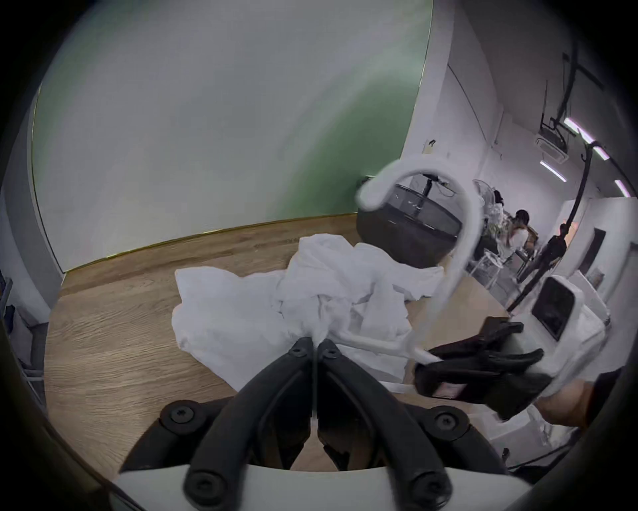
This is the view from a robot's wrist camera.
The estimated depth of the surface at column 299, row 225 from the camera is 53.8cm.
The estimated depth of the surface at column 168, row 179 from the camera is 28.4cm.
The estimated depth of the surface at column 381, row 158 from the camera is 60.5cm.
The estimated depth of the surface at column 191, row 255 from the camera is 34.5cm.
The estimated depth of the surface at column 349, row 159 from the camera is 52.9cm.
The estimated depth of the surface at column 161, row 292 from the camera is 25.7cm.
